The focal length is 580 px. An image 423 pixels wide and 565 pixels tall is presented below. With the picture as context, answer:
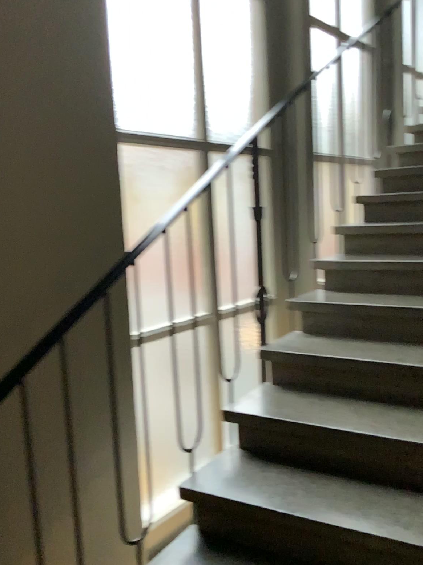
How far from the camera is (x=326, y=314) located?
2595 mm

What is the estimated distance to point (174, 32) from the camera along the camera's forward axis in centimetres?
276

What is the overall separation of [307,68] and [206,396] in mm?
2106

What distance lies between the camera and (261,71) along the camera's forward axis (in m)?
3.33

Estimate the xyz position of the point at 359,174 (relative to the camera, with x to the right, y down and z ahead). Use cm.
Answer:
(100, -73, 386)

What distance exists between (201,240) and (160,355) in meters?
0.48

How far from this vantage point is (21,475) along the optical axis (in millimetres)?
1801

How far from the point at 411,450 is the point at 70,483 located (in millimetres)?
1129

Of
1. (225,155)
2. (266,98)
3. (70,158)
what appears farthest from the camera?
(266,98)

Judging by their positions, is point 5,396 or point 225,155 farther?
point 225,155

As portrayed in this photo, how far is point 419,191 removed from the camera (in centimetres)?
330

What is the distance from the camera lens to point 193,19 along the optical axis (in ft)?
9.22

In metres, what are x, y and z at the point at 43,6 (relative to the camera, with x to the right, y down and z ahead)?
(-0.53, -0.86, 1.80)

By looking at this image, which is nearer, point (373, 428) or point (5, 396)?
point (5, 396)

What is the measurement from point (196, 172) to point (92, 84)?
97 cm

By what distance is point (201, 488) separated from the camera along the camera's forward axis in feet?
6.25

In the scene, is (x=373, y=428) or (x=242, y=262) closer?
(x=373, y=428)

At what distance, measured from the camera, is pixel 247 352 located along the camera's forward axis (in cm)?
252

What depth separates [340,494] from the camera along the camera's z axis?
182 centimetres

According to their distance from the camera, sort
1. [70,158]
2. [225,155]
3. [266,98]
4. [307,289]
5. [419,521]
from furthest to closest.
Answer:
1. [266,98]
2. [307,289]
3. [225,155]
4. [70,158]
5. [419,521]

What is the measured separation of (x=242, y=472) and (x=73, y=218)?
3.38 feet

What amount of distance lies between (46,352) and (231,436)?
82 centimetres

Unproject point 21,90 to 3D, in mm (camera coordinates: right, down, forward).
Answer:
(-574, -581, 1746)
